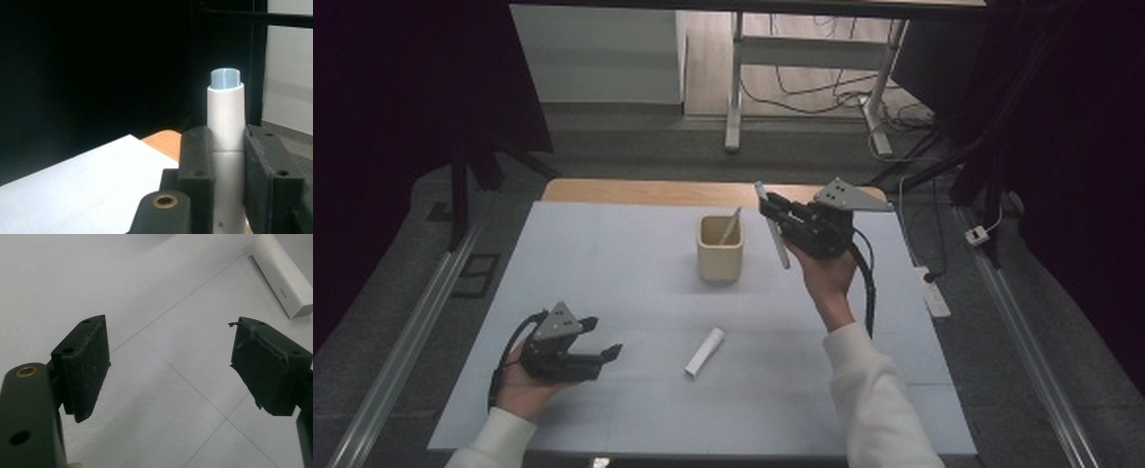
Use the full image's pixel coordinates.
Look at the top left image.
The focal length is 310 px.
The picture puts the pen barrel at (226, 142) at a depth of 0.096 metres.
The picture puts point (63, 64) at a depth of 0.924 metres.
The picture puts point (292, 4) at a depth of 1.482 metres.
The picture puts point (292, 147) at a depth of 1.672 metres.
The picture puts point (262, 212) at a depth of 0.076 metres.
The picture puts point (299, 89) at a depth of 1.631 metres.
The camera sees point (64, 233) at a depth of 0.417 metres.
The distance of the pen barrel at (226, 142) from point (292, 4) is about 1.630 metres.
